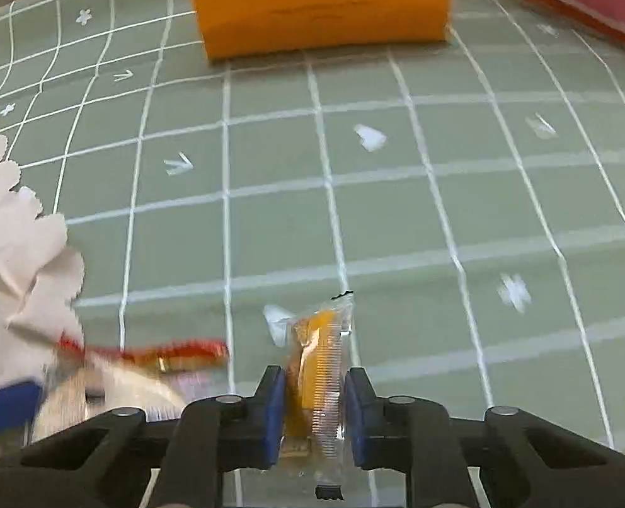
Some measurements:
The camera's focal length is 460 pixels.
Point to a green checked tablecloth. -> (432, 193)
